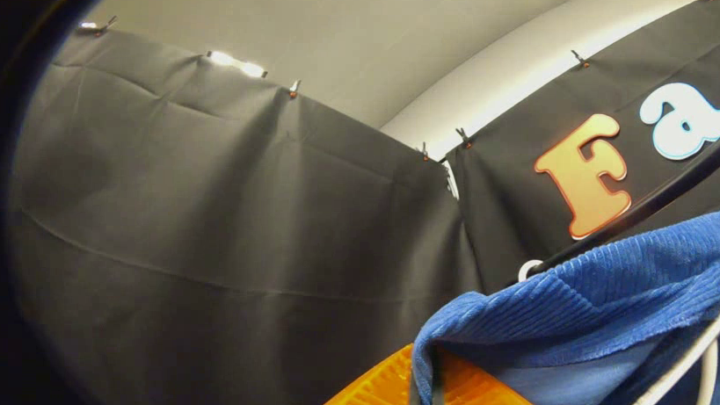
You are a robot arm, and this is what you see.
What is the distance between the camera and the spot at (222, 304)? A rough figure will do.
About 385 millimeters.
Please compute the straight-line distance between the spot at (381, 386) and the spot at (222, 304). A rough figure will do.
Straight line: 385 millimeters.
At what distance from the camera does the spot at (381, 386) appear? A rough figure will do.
Looks like 92 millimeters.
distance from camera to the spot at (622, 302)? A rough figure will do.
Roughly 82 millimeters from the viewpoint.
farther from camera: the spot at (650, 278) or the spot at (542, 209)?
My answer is the spot at (542, 209).
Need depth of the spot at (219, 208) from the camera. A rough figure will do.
About 459 millimeters from the camera.
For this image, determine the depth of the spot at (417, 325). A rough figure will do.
Looks like 601 millimeters.
